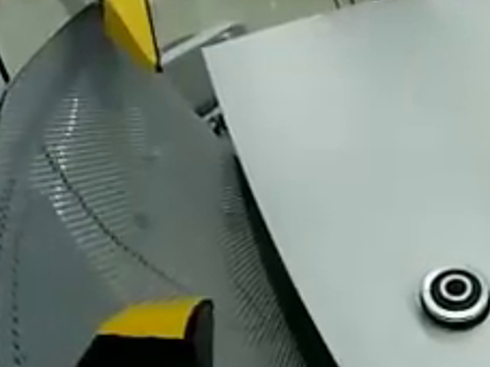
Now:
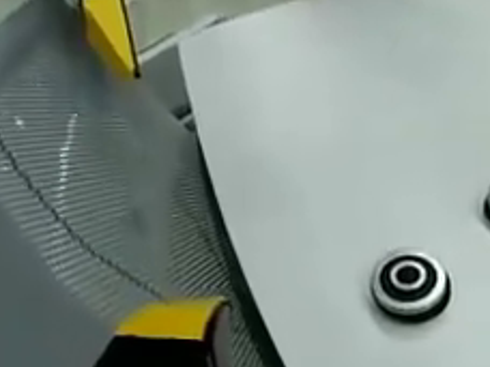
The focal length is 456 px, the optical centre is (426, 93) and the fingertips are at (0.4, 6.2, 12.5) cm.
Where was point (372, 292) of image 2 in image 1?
[422, 302]
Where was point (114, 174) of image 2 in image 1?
[147, 173]
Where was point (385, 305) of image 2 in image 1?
[434, 314]
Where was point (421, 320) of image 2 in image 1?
[466, 328]
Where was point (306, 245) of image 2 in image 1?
[353, 257]
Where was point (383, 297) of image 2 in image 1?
[433, 307]
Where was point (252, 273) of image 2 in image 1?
[302, 282]
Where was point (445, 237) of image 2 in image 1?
[482, 251]
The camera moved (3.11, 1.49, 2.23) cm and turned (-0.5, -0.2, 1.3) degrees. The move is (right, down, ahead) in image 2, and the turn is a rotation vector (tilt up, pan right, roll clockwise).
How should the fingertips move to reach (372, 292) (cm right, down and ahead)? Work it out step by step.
Match in image 1: (422, 302)
Lens distortion: too large to triangulate
Depth ≈ 23.2 cm
Right of the camera ≈ -2.9 cm
Down from the camera ≈ 10.9 cm
From the fingertips = (right, down, depth) − fingertips = (-2.9, 10.9, 23.2) − (0.4, 6.2, 12.5) = (-3.3, 4.7, 10.7) cm
Between the fingers? no
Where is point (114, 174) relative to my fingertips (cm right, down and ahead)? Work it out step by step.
Match in image 1: (147, 173)
Lens distortion: too large to triangulate
Depth ≈ 24.0 cm
Right of the camera ≈ -20.1 cm
Down from the camera ≈ 5.2 cm
From the fingertips = (right, down, depth) − fingertips = (-20.1, 5.2, 24.0) − (0.4, 6.2, 12.5) = (-20.5, -1.0, 11.5) cm
Between the fingers? no
